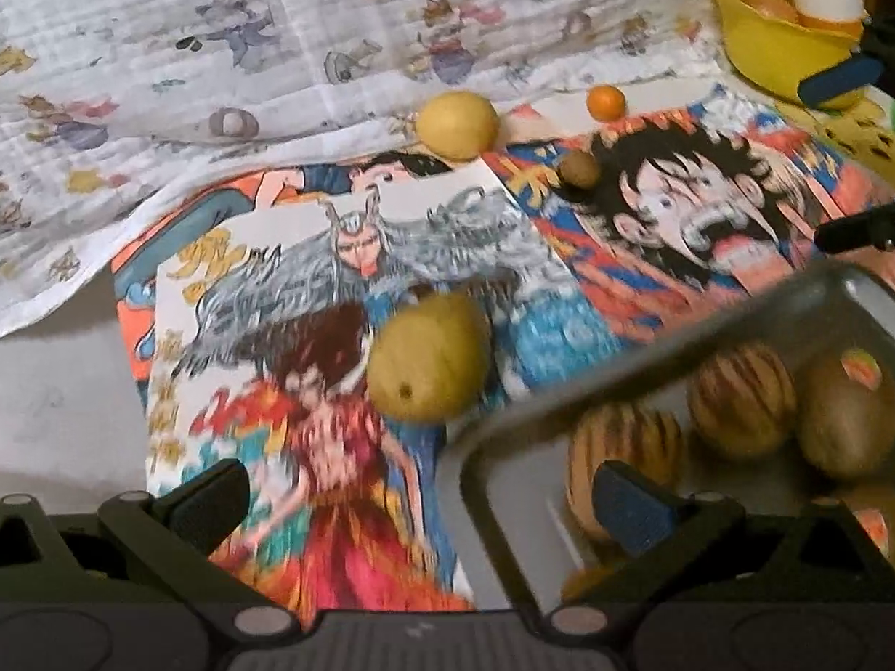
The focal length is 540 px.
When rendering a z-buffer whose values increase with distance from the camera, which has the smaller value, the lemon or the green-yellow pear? the green-yellow pear
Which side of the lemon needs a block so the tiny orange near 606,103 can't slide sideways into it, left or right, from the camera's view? right
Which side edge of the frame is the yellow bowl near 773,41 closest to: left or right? right
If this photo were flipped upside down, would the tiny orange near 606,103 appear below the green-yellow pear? yes
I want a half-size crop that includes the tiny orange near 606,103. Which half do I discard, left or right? left
